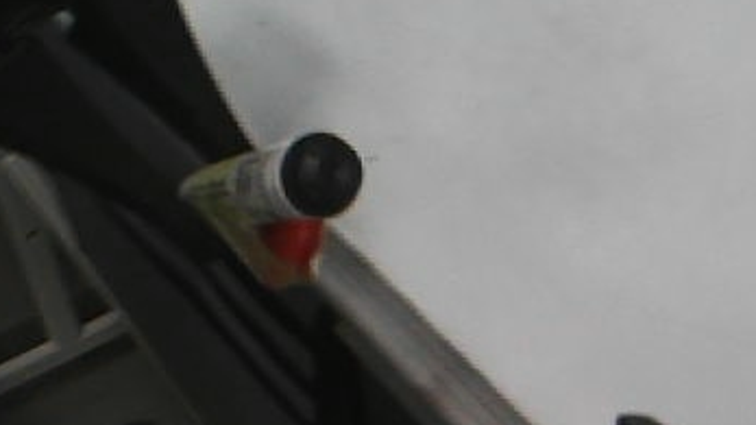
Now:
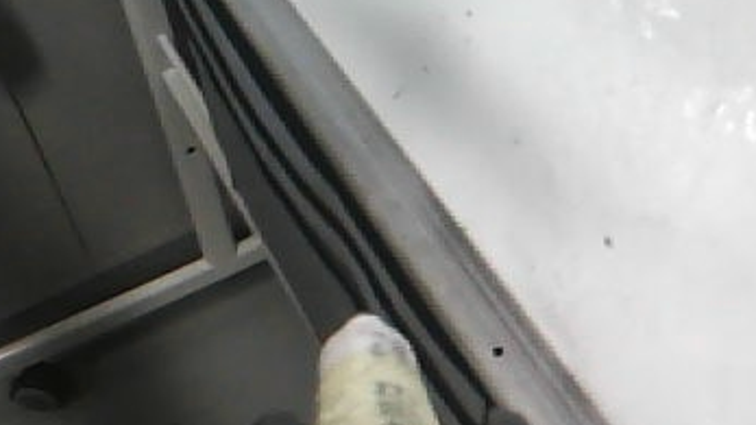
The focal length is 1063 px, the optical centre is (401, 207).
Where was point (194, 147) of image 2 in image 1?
[36, 229]
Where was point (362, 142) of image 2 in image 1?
hidden
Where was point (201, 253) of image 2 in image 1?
[46, 337]
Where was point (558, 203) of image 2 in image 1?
hidden
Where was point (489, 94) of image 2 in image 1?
[286, 74]
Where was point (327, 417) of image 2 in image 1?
moved
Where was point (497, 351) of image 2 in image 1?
hidden
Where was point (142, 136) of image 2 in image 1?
out of view
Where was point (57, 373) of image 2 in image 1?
out of view
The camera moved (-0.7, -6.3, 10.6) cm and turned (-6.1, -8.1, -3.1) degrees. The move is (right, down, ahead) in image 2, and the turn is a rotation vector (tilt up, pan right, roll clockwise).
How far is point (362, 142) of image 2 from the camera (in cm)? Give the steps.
In image 1: hidden, so can't triangulate
Depth by eye ≈ 32.4 cm
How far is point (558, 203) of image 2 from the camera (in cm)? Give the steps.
In image 1: hidden, so can't triangulate
Depth by eye ≈ 27.4 cm
